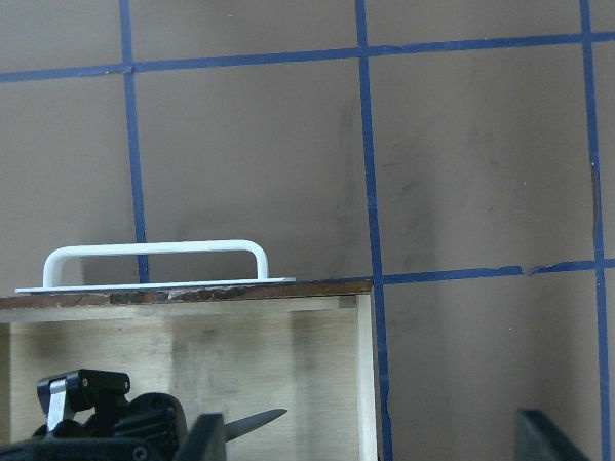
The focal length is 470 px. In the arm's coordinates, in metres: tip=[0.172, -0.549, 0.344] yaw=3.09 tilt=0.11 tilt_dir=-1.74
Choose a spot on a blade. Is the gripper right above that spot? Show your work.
Blade: pixel (238, 428)
Spot straight below the gripper: (342, 321)
Error right in the picture: about -0.082 m
Error up in the picture: about -0.076 m
Picture right, in the arm's axes = (cos(yaw), sin(yaw)) = (cos(3.09), sin(3.09)) = (-0.999, 0.052)
Picture up, in the arm's axes = (-sin(yaw), cos(yaw)) = (-0.052, -0.999)
Move = error right * picture right + error up * picture up = -0.082 * (-0.999, 0.052) + (-0.076) * (-0.052, -0.999) = (0.086, 0.072) m
New position = tip + move = (0.172, -0.549) + (0.086, 0.072) = (0.258, -0.477) m
Distance to move = sqrt(0.086^2 + 0.072^2) = 0.112 m
Lined up (within 0.02 m)? 0.112 >= 0.02, so no
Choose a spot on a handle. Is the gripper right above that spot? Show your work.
Handle: pixel (53, 266)
Spot straight below the gripper: (342, 321)
Error right in the picture: about -0.219 m
Error up in the picture: about 0.051 m
Picture right, in the arm's axes = (cos(yaw), sin(yaw)) = (cos(3.09), sin(3.09)) = (-0.999, 0.052)
Picture up, in the arm's axes = (-sin(yaw), cos(yaw)) = (-0.052, -0.999)
Move = error right * picture right + error up * picture up = -0.219 * (-0.999, 0.052) + 0.051 * (-0.052, -0.999) = (0.216, -0.062) m
New position = tip + move = (0.172, -0.549) + (0.216, -0.062) = (0.388, -0.611) m
Distance to move = sqrt(0.216^2 + (-0.062)^2) = 0.225 m
Lined up (within 0.02 m)? 0.225 >= 0.02, so no
